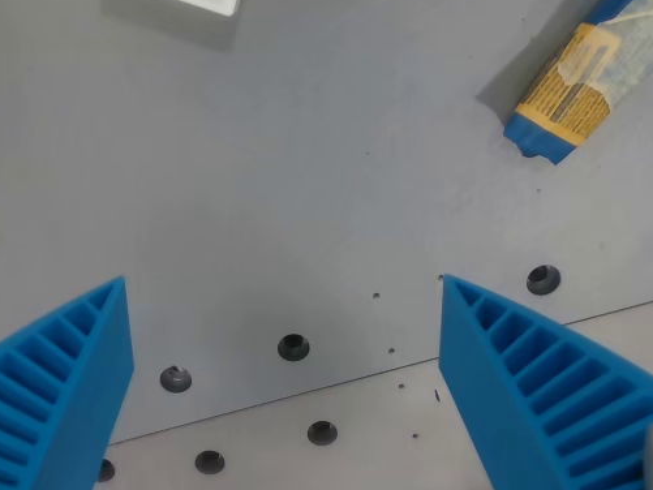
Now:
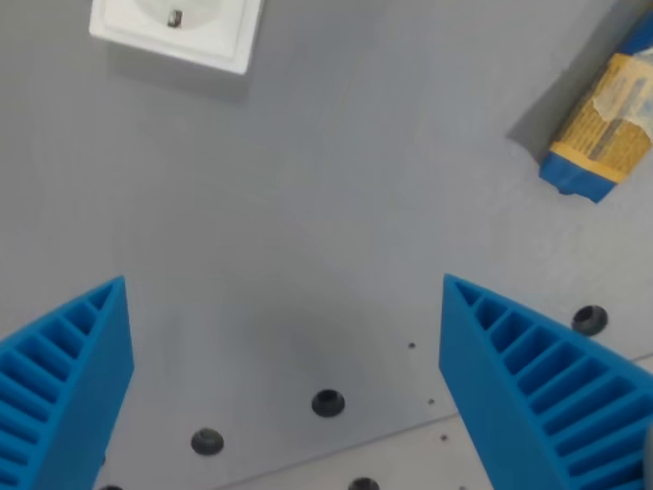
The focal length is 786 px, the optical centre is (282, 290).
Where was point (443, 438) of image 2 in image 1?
[401, 386]
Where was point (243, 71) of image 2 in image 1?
[231, 12]
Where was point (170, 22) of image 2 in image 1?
out of view
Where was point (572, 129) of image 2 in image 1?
[537, 92]
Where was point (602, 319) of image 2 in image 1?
[556, 280]
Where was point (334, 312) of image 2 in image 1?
[304, 258]
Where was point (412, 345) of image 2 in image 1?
[376, 295]
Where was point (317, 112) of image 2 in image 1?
[298, 62]
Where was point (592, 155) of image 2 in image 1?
[553, 117]
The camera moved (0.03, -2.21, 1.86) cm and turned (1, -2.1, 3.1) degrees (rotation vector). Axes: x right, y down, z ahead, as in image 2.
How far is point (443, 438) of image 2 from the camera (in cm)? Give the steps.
Same point in image 1: (401, 386)
Lens distortion: small
With the camera's turn undone = (401, 386) rotated by (-1, 2.1, -3.1) degrees = (436, 393)
Parallax in y = 393 - 438 = -45 px
Pixels from centre = 393 - 290 = 103 px
Depth = (focal length * move down - pixels from centre * move ahead) / parallax = (786 * (-2.21) - 103 * 1.86) / (-45) = (-1737.06 - 191.58) / (-45) = -1928.64 / (-45) = 42.9 cm
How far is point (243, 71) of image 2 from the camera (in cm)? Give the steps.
Same point in image 1: (231, 12)
Lens distortion: small
With the camera's turn undone = (231, 12) rotated by (-1, 2.1, -3.1) degrees = (246, 30)
Parallax in y = 30 - 71 = -41 px
Pixels from centre = 30 - 290 = -260 px
Depth = (focal length * move down - pixels from centre * move ahead) / parallax = (786 * (-2.21) - (-260) * 1.86) / (-41) = (-1737.06 - (-483.6)) / (-41) = -1253.46 / (-41) = 30.6 cm
